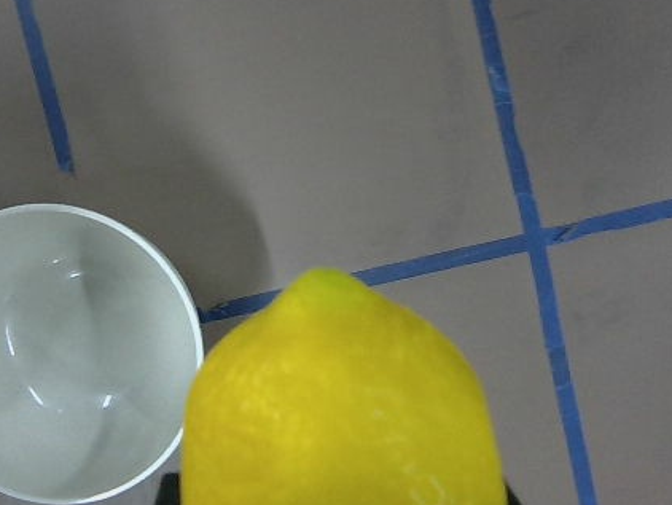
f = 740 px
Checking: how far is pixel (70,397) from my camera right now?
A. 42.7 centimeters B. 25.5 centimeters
A
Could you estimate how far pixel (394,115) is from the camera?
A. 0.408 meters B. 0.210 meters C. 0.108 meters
A
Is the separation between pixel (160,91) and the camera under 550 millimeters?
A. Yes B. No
A
